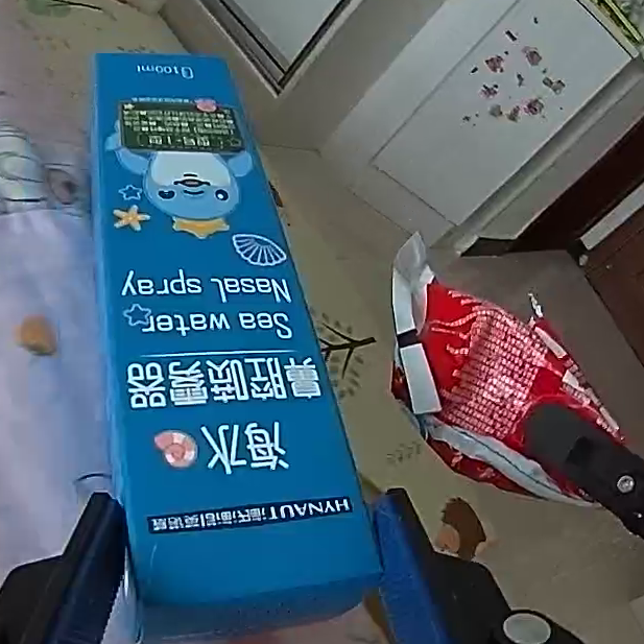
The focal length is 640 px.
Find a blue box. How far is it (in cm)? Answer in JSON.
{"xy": [236, 489], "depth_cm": 11.5}
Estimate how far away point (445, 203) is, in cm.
149.8
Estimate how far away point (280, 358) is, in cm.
13.4
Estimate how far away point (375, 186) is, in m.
1.521
